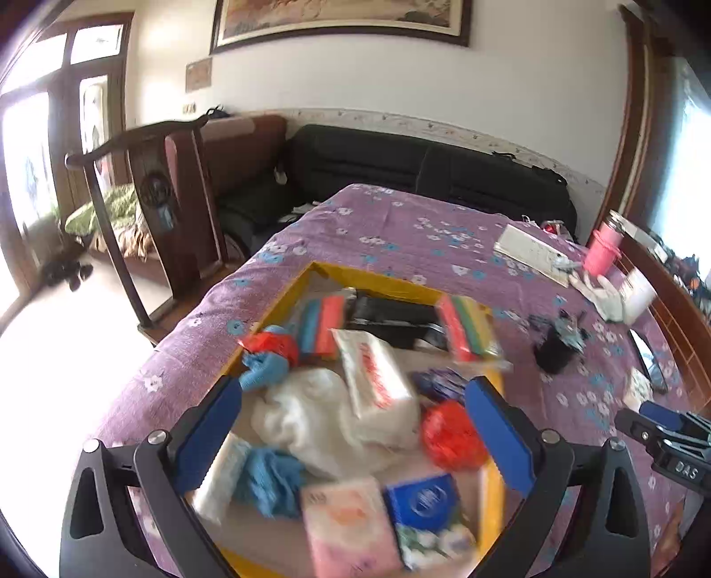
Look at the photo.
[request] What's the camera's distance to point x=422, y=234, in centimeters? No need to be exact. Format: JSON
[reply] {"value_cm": 53}
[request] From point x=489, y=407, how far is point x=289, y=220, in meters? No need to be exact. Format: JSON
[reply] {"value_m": 1.35}
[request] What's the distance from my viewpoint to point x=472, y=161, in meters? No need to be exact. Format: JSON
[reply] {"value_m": 1.29}
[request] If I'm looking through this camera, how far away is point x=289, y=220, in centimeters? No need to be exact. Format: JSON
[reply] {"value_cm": 131}
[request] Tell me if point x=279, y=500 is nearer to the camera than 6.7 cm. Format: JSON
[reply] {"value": false}
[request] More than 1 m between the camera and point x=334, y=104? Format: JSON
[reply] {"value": true}
